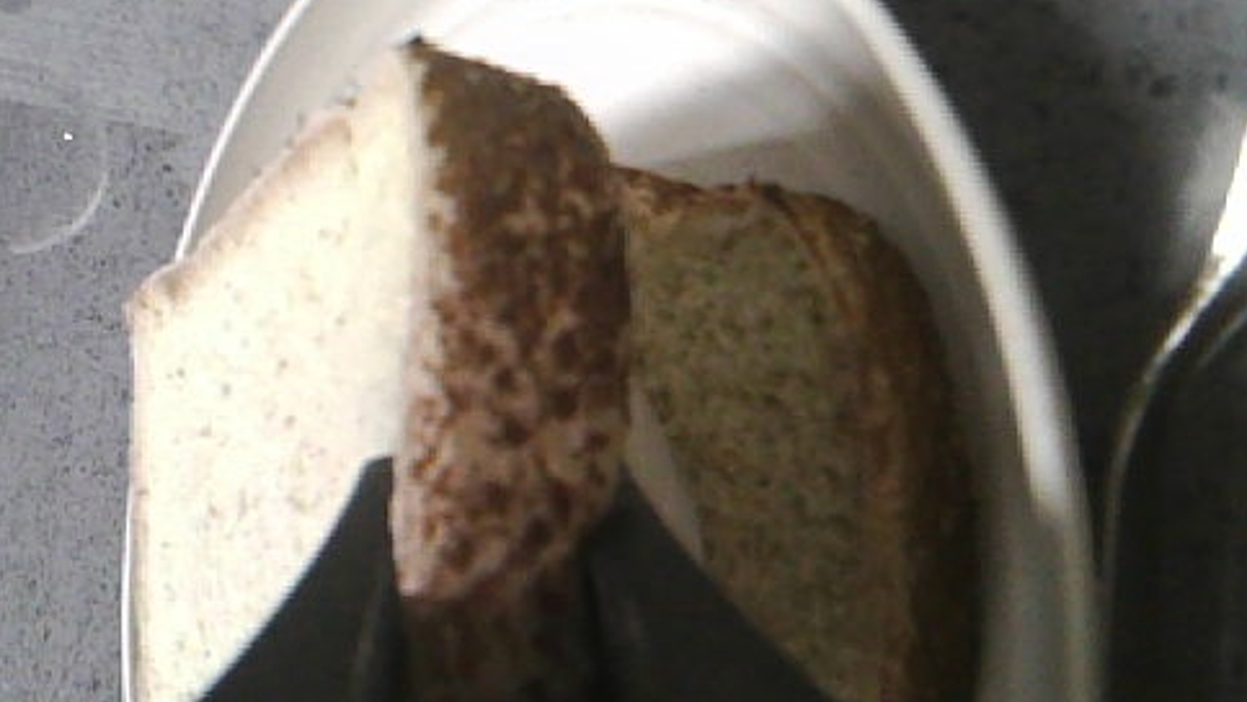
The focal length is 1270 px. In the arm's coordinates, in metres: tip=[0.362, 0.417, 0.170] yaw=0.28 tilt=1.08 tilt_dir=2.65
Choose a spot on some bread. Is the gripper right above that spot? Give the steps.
Bread: at (786, 339)
Where the gripper would land: (718, 551)
Offset right in the image ≈ 0.011 m
Offset up in the image ≈ 0.020 m
Image right, in the arm's axes = (cos(yaw), sin(yaw)) = (cos(0.28), sin(0.28)) = (0.961, 0.276)
Image up, in the arm's axes = (-sin(yaw), cos(yaw)) = (-0.276, 0.961)
Move = offset right · image right + offset up · image up = 0.011 · (0.961, 0.276) + 0.020 · (-0.276, 0.961) = (0.005, 0.022) m
Goal = tip + move = (0.362, 0.417) + (0.005, 0.022) = (0.367, 0.439) m
Length of the move = √(0.005² + 0.022²) = 0.023 m
Lined up (within 0.02 m)? 0.023 ≥ 0.02, so no
